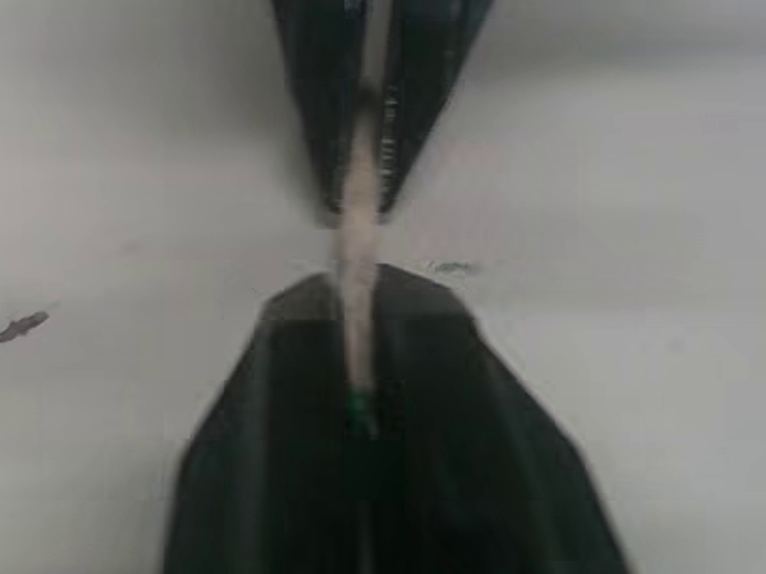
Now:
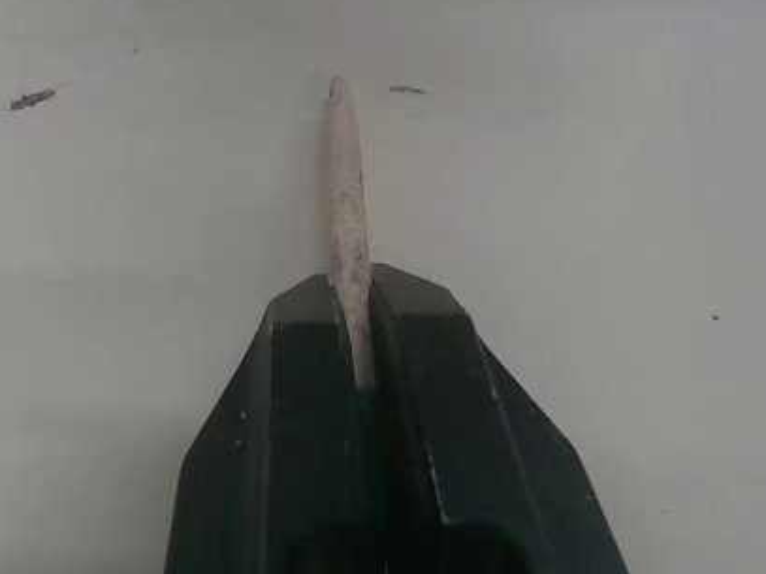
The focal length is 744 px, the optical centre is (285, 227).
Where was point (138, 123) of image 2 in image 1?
[143, 339]
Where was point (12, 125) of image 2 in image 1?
[1, 349]
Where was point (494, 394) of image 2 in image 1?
on the gripper
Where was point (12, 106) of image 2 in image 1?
[0, 337]
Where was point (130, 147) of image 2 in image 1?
[138, 371]
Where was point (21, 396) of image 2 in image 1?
out of view
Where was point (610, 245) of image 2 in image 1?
[694, 430]
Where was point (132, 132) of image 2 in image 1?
[138, 352]
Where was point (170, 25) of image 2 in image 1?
[163, 214]
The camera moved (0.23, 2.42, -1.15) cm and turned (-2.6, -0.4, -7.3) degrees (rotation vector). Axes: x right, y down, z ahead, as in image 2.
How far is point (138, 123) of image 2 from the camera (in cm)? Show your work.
In image 1: (143, 339)
Lens distortion: small
Without the rotation = (143, 339) rotated by (2.6, 0.4, 7.3) degrees = (138, 286)
Parallax in y = 286 - 123 = 163 px
Pixels from centre = 286 - 227 = 59 px
Depth = (focal length * move down - pixels from centre * move ahead) / parallax = (744 * 2.42 - 59 * (-1.15)) / 163 = (1800.48 - (-67.85)) / 163 = 1868.33 / 163 = 11.5 cm
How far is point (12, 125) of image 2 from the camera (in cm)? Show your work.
In image 1: (1, 349)
Lens distortion: small
Without the rotation = (1, 349) rotated by (2.6, 0.4, 7.3) degrees = (-3, 278)
Parallax in y = 278 - 125 = 153 px
Pixels from centre = 278 - 227 = 51 px
Depth = (focal length * move down - pixels from centre * move ahead) / parallax = (744 * 2.42 - 51 * (-1.15)) / 153 = (1800.48 - (-58.65)) / 153 = 1859.13 / 153 = 12.2 cm
